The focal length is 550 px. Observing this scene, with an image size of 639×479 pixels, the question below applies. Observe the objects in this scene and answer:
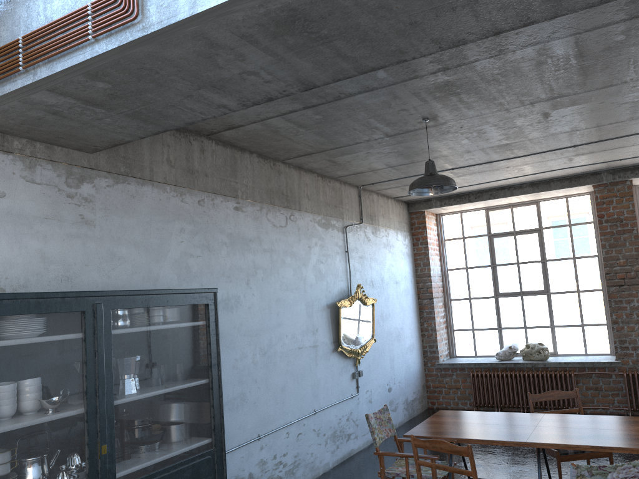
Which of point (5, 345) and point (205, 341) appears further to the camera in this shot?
point (205, 341)

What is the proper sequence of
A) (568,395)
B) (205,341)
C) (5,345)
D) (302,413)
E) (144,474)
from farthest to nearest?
(302,413) > (568,395) > (205,341) > (144,474) > (5,345)

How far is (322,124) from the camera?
5603 mm

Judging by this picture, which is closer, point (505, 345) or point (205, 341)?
point (205, 341)

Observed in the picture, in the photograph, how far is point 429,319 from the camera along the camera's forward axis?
10418mm

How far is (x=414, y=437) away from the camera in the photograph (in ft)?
14.7

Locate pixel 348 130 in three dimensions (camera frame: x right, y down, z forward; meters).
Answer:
(0.31, -1.16, 5.87)

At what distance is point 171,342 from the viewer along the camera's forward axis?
164 inches

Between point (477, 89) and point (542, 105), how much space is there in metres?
0.99

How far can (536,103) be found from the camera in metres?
5.43

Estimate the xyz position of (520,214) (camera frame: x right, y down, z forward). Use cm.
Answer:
(380, -47, 1047)

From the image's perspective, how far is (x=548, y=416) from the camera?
5.19 m

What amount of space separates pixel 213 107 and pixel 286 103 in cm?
144

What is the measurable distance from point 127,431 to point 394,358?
6120mm

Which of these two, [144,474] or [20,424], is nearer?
[20,424]

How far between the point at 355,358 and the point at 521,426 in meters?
3.35

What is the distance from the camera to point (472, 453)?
4.08 meters

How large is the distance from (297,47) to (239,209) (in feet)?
10.9

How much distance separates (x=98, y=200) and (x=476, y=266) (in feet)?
26.4

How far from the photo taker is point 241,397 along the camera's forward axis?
567 cm

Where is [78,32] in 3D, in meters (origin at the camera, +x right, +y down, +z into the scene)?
(-1.22, -1.05, 2.81)

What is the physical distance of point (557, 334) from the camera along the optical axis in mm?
10024

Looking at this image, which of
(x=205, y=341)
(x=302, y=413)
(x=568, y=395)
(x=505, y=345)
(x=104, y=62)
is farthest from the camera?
(x=505, y=345)
